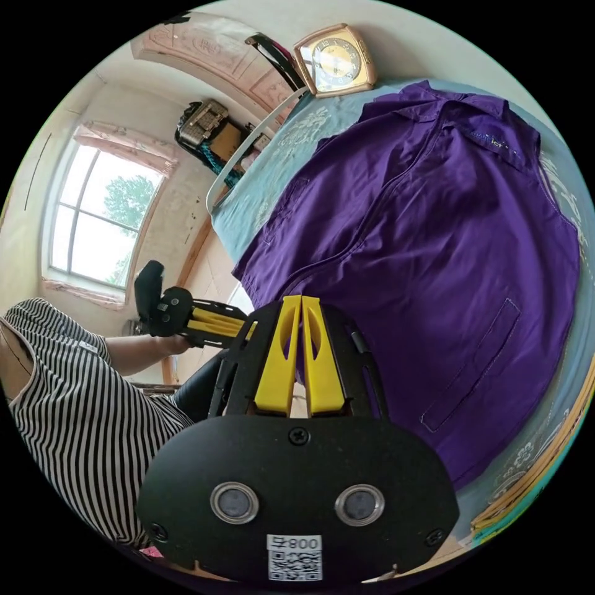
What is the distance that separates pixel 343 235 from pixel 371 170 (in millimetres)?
168

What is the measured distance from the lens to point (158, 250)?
247.1 centimetres

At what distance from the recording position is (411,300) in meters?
0.193

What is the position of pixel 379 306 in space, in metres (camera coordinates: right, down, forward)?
(0.102, 0.005, 0.215)

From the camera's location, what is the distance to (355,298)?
23.4 centimetres

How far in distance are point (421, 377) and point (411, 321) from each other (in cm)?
7.1

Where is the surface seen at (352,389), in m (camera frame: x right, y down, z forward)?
(0.021, 0.035, 0.064)

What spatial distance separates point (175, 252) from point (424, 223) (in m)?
3.689

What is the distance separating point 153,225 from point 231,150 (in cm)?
184.0

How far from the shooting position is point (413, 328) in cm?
18.6

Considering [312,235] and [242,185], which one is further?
[242,185]

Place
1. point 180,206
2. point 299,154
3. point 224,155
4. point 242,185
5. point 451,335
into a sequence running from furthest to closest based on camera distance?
point 180,206, point 224,155, point 242,185, point 299,154, point 451,335

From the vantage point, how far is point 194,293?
2570mm

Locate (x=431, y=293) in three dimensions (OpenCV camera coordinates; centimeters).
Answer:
(16.1, -1.1, 17.9)

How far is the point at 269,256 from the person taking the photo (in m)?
0.397

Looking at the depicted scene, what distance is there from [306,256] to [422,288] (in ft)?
0.650

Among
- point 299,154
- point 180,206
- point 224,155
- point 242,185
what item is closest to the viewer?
point 299,154

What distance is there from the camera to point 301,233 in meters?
0.323

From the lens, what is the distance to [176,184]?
2050mm

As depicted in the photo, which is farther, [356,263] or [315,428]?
[356,263]

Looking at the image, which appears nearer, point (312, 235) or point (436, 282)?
point (436, 282)

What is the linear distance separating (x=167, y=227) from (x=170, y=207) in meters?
0.369

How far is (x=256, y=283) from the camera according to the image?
39.4cm
